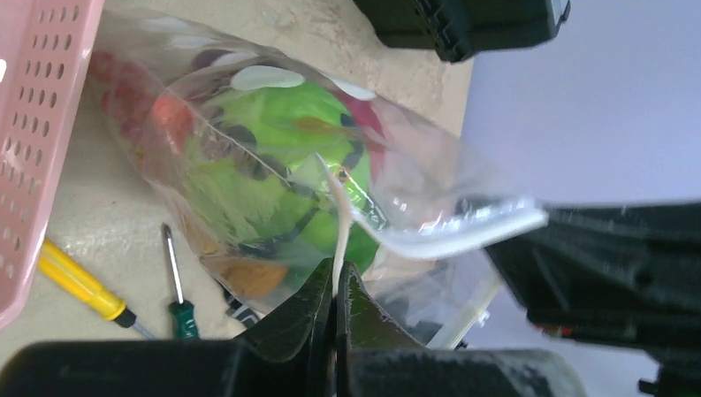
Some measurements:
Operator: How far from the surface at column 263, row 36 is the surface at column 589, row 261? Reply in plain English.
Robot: ~0.325 m
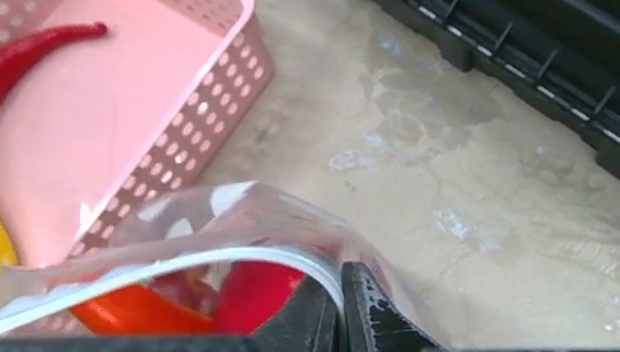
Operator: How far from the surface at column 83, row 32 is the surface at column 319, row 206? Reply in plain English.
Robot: ~0.227 m
